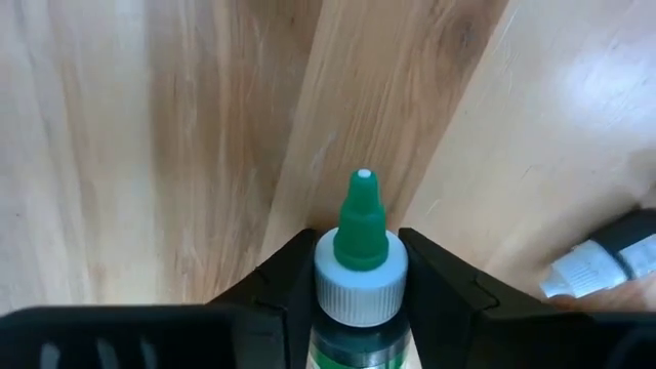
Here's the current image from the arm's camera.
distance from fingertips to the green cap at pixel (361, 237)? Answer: 0.026 meters
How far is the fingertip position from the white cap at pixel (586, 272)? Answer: 0.084 meters
